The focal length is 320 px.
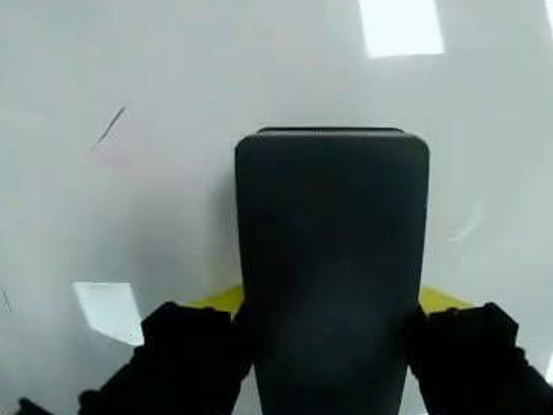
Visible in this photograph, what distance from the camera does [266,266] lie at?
8.0cm

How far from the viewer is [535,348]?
124 millimetres

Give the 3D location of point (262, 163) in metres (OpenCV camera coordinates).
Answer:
(-0.003, -0.010, 0.074)

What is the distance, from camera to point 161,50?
10.1 centimetres

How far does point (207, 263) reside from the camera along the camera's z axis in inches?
4.55

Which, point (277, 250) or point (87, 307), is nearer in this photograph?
point (277, 250)

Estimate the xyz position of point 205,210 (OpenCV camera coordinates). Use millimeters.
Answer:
(-25, 1, 112)

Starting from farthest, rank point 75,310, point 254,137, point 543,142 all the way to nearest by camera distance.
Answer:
point 75,310
point 543,142
point 254,137

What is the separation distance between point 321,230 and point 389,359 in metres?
0.05

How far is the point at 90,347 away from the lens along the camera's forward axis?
0.416ft

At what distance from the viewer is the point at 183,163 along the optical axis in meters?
0.11

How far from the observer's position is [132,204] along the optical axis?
0.368ft

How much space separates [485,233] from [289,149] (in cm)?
9.4

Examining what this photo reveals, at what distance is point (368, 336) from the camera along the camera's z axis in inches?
3.21

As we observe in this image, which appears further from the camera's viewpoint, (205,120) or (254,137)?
(205,120)

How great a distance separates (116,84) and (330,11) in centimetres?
8.4

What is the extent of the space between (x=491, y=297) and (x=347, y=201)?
0.327 feet

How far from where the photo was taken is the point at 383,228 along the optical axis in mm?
74

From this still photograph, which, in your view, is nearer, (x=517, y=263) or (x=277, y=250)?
(x=277, y=250)

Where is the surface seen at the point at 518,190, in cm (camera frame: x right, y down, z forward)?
(10.1, -0.4, 10.7)

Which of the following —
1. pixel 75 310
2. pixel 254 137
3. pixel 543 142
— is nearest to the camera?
pixel 254 137

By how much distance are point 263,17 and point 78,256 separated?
121mm

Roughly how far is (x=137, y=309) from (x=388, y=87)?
131mm
